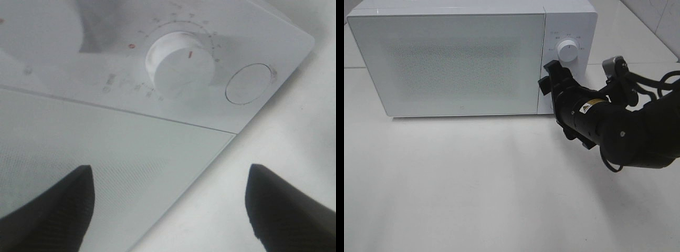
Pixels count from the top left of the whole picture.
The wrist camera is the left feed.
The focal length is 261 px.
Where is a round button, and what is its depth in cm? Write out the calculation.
Position in the image: (248, 84)
Endpoints: (229, 101), (267, 67)
Size in the image = sqrt((267 - 229)^2 + (101 - 67)^2) = 51 px
Physical size ≈ 3.4 cm
Depth = focal length * physical size / size in the image = 261 * 3.4 / 51 = 17.4 cm
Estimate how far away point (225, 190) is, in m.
0.250
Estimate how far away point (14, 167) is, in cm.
18.4
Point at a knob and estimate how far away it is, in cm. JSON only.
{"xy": [176, 65], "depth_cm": 13.8}
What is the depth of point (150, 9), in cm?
13.2
